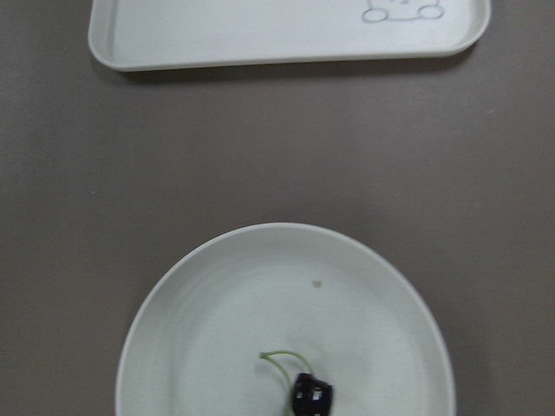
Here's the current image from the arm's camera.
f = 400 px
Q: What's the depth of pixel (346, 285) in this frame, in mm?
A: 260 mm.
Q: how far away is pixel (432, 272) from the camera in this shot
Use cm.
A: 26.2 cm.
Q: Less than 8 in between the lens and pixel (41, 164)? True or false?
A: False.
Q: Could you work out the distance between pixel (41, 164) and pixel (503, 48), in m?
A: 0.358 m.
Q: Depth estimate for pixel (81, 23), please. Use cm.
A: 34.0 cm.
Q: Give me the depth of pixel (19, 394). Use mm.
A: 277 mm.
